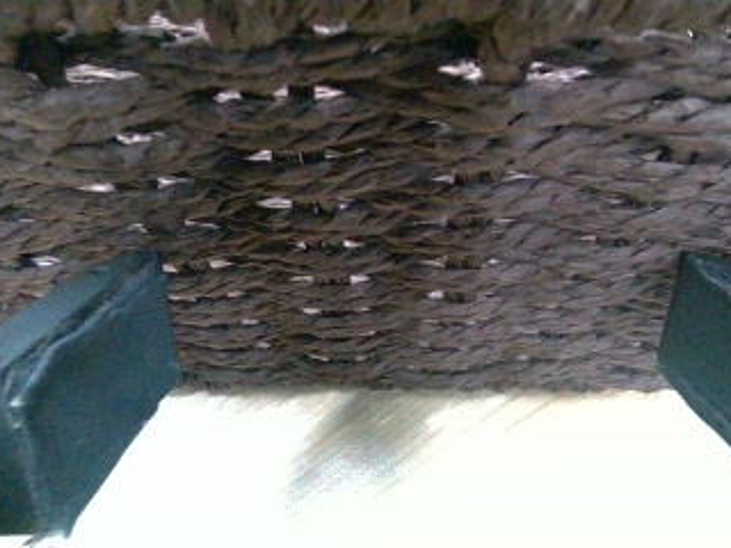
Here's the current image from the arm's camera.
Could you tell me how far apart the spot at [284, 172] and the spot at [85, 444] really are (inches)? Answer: Around 1.7 inches.
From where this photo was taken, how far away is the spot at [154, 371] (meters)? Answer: Around 0.080 meters.
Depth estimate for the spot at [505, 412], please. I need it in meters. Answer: Around 0.143 meters.
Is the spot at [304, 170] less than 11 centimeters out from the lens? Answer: Yep.
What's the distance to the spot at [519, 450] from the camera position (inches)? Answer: Around 5.5 inches.
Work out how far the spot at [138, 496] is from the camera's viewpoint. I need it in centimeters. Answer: Around 13.9 centimeters.
